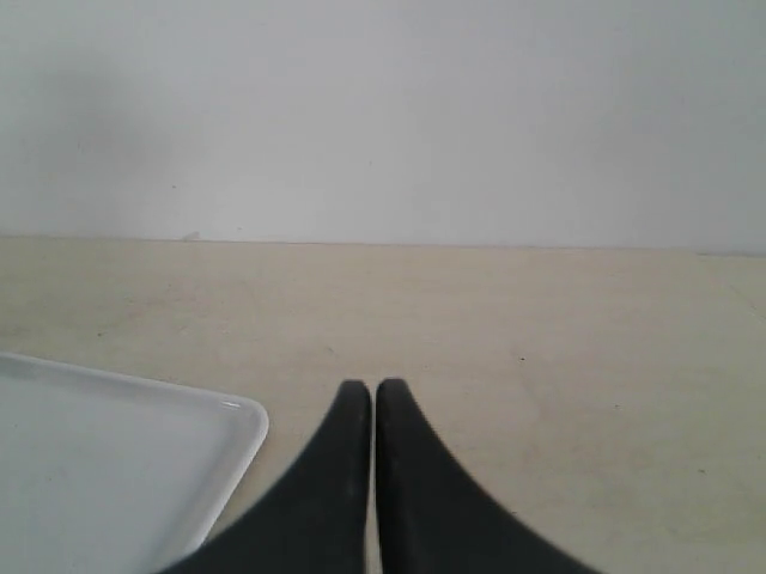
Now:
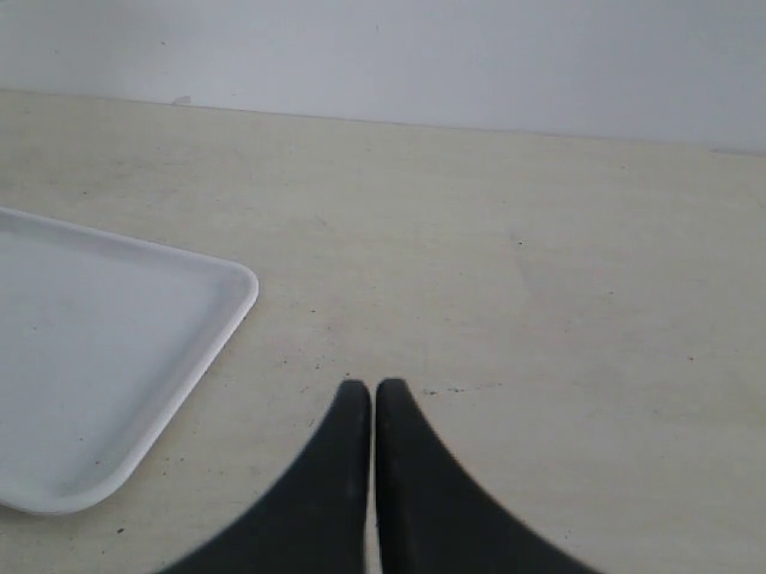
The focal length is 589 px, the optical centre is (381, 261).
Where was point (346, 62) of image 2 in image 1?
[343, 194]
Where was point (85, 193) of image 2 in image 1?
[99, 334]
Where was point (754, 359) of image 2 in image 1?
[764, 468]
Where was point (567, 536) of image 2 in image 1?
out of view
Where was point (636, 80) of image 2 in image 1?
[615, 195]
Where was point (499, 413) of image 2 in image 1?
hidden
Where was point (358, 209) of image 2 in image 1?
[362, 334]
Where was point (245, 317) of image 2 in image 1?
[256, 454]
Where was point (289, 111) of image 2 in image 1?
[291, 240]
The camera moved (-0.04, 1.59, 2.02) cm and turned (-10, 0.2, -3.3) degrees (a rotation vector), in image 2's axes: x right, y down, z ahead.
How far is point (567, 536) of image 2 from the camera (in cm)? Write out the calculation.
Match in image 1: out of view, so can't triangulate
Depth ≈ 28.0 cm
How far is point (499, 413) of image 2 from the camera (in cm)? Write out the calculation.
Match in image 1: hidden, so can't triangulate
Depth ≈ 33.6 cm
